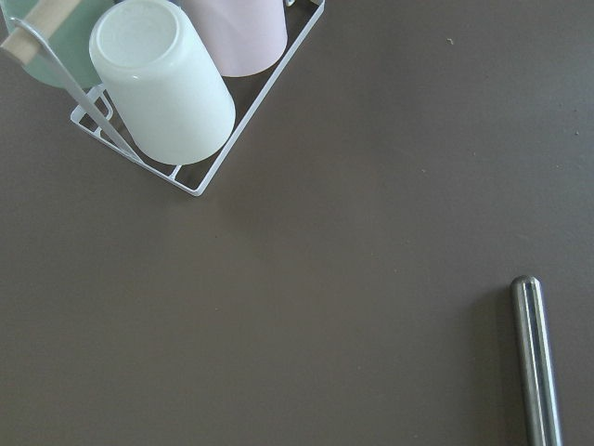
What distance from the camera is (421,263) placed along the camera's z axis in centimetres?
37.9

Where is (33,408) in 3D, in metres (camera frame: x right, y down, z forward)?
(-0.210, 0.145, 0.342)

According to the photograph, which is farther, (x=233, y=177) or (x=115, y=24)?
(x=233, y=177)

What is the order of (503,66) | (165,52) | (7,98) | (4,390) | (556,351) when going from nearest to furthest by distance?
(165,52)
(4,390)
(556,351)
(7,98)
(503,66)

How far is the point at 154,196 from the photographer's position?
0.382m

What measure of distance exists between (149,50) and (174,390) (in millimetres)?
256

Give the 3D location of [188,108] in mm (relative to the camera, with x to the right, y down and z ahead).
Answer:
(-65, -70, 258)

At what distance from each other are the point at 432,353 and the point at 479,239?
11.0 centimetres

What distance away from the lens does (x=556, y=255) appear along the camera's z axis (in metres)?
0.385

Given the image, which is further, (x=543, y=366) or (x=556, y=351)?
(x=556, y=351)

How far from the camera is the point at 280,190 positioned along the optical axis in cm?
38.8

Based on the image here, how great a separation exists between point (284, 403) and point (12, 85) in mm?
378

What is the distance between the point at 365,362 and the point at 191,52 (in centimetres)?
26.8

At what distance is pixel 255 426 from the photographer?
0.345m

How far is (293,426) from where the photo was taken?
346 millimetres

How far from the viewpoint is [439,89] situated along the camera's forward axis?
1.363 feet

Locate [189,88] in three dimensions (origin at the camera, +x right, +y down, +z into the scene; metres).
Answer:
(-0.062, -0.079, 0.248)

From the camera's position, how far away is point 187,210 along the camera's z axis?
38.1 cm

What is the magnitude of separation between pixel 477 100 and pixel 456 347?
231 millimetres

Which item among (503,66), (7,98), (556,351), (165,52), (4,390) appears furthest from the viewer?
(503,66)

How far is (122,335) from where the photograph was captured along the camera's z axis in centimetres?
35.6

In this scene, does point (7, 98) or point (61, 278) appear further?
point (7, 98)

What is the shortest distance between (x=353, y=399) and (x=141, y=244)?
0.722ft
